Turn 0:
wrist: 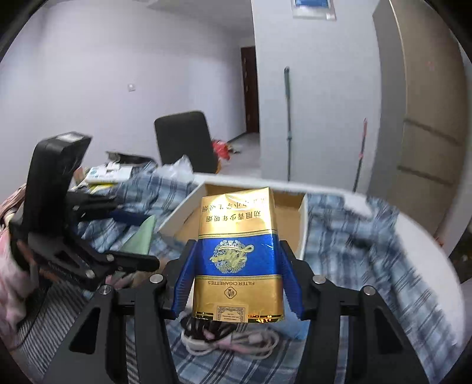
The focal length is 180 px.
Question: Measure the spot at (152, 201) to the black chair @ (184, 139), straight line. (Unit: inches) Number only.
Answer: 31.1

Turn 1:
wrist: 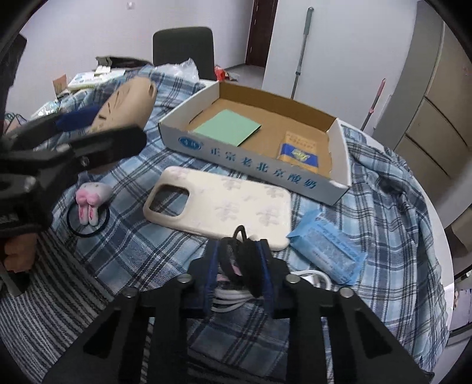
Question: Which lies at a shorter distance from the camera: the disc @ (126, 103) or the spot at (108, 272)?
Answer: disc @ (126, 103)

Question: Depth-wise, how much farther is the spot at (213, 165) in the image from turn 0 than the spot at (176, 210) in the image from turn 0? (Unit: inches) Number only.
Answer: 38.8

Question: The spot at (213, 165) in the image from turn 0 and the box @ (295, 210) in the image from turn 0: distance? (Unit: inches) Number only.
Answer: 40.4

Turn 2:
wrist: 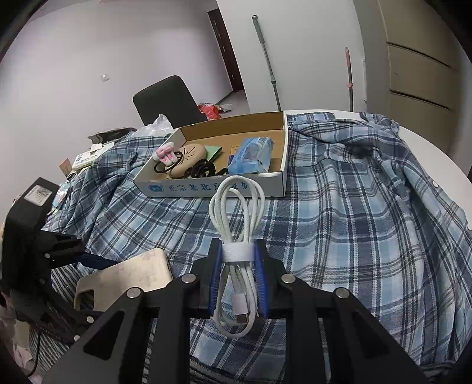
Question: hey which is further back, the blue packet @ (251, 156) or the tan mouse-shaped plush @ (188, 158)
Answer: tan mouse-shaped plush

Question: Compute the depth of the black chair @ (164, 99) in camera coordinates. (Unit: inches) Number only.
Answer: 37.3

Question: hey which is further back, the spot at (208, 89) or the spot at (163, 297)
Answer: spot at (208, 89)

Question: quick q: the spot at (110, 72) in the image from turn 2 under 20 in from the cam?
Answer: No

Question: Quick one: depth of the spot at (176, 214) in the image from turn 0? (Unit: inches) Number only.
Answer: 13.5

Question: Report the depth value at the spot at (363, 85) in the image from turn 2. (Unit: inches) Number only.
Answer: 34.2

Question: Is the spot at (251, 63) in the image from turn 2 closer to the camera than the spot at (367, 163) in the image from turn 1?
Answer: No

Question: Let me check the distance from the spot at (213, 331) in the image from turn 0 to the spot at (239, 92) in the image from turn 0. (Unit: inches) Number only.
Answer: 162.5

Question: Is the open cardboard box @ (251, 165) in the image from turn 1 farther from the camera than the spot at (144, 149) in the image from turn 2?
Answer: No

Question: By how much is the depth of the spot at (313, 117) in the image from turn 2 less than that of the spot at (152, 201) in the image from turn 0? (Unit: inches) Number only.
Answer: 2.6

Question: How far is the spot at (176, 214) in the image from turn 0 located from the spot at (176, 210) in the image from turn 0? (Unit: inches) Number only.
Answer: 0.4

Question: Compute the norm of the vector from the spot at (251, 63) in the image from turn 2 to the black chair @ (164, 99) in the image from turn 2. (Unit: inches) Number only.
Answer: 26.7

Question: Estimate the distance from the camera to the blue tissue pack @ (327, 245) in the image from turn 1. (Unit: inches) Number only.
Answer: 5.5

